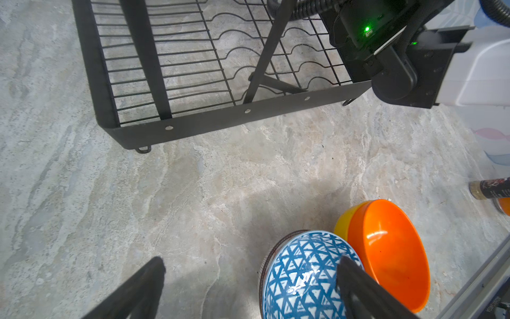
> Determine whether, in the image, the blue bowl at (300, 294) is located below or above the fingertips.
below
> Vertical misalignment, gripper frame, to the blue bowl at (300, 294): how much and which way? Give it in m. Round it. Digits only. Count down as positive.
0.08
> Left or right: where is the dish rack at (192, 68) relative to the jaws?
left
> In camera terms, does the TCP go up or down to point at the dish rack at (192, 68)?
up
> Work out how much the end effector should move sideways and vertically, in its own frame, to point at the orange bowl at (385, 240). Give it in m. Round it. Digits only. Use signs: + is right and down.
(0.19, 0.11)
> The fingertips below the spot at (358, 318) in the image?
no
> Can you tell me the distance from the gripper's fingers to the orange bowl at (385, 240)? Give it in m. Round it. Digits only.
0.25
